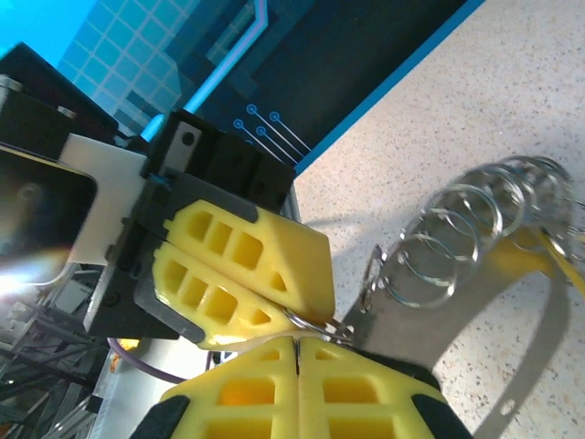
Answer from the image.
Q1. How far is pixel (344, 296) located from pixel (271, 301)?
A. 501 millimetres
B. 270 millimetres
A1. B

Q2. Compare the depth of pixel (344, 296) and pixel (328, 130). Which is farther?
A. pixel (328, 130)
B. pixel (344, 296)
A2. A

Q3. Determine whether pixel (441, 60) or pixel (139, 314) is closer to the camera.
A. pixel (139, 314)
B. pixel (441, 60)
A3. A

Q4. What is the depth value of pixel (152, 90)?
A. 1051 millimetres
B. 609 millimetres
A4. B

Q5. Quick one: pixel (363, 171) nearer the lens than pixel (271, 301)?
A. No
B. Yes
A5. A

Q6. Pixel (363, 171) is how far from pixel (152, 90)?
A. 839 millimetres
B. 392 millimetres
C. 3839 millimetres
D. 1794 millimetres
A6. B

